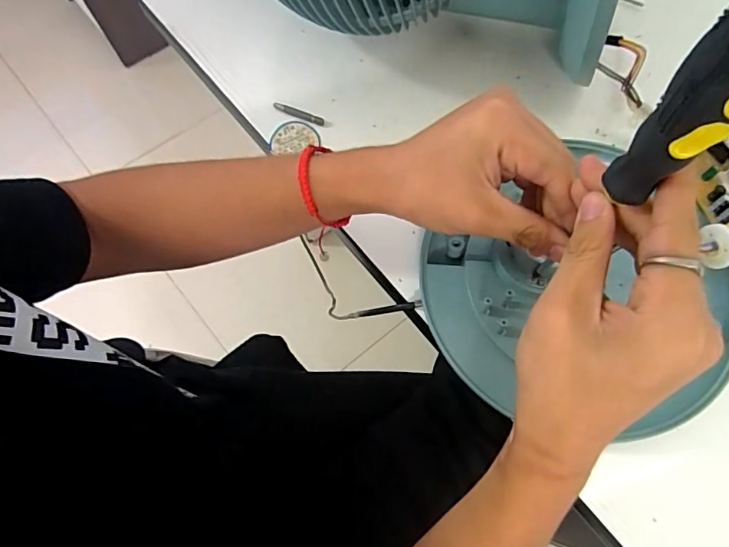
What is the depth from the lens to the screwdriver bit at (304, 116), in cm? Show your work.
Edge pixels: (272, 104), (329, 125)
Real size parallel to the image plane ≈ 5.5 cm
Apparent size = √((329 − 272)² + (125 − 104)²) = 61 px
Focal length ≈ 480 px
Distance from the camera = focal length × real size ÷ apparent size = 480 × 5.5 ÷ 61 = 43.3 cm
